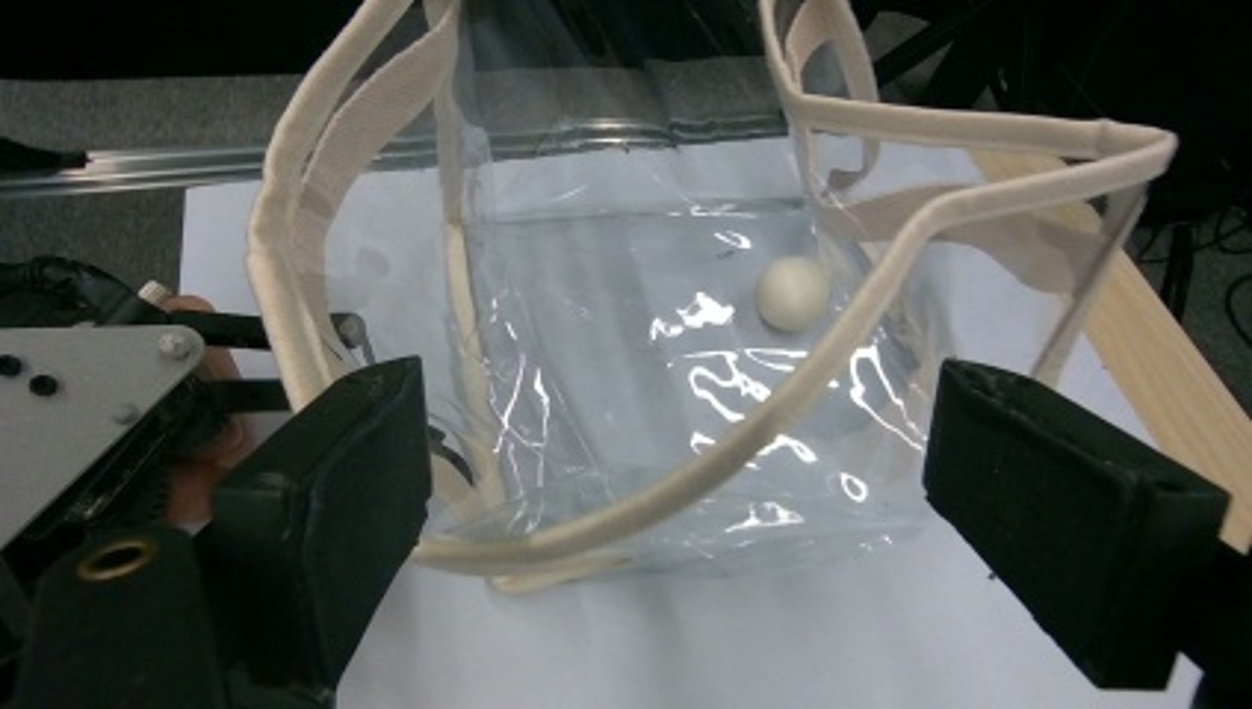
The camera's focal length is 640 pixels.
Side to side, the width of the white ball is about 1.7 inches.
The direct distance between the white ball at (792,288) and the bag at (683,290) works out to 2.6 inches.
